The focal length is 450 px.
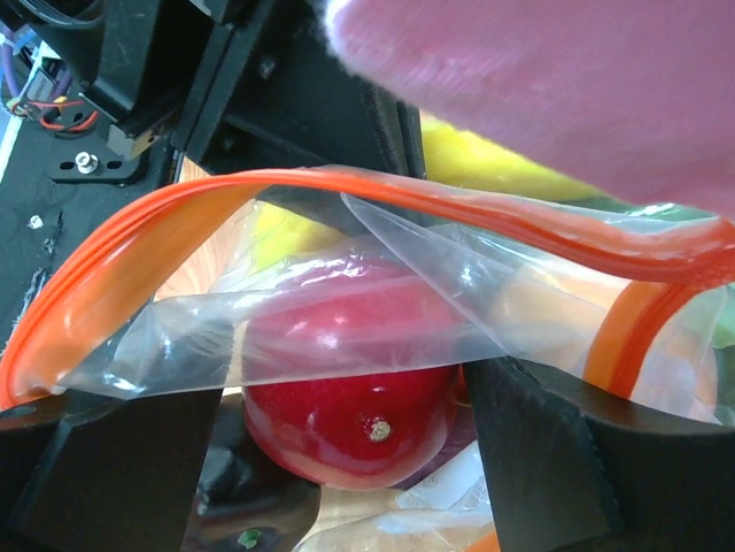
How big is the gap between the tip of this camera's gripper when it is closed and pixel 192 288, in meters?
0.157

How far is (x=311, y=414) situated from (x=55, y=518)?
68mm

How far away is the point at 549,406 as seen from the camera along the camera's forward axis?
80mm

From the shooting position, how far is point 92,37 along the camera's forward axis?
0.894ft

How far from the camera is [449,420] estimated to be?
0.140 m

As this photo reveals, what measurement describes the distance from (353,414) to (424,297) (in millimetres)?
39

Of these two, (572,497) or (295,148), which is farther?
(295,148)

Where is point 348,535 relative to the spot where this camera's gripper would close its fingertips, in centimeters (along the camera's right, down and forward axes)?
(-0.1, 10.6, 6.3)

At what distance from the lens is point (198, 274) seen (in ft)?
0.898

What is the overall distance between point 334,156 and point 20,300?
26.3 centimetres

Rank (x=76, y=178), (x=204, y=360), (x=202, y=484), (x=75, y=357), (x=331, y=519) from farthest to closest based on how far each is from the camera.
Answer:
(x=76, y=178) → (x=331, y=519) → (x=202, y=484) → (x=204, y=360) → (x=75, y=357)

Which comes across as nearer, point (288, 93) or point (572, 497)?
point (572, 497)

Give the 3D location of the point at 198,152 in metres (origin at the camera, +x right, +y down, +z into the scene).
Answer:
(-0.047, -0.034, 0.127)

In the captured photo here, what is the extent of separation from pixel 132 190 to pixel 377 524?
0.836 ft

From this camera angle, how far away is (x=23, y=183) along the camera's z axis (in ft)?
1.008

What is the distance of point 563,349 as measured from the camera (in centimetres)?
11.3

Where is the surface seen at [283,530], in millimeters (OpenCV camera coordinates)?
(-27, 87, 150)

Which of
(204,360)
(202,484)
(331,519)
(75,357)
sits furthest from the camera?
(331,519)

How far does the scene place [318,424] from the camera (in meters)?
0.127

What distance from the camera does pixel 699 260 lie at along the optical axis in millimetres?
84

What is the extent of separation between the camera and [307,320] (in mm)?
121

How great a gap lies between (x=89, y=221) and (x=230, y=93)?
0.236 m

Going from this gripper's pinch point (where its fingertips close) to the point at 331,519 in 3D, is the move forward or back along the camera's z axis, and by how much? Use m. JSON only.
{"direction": "forward", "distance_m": 0.067}

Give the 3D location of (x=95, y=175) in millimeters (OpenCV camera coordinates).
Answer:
(-181, -66, 298)

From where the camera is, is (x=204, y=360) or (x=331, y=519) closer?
(x=204, y=360)

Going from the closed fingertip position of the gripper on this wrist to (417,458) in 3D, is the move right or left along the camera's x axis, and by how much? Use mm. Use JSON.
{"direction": "right", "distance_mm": 22}
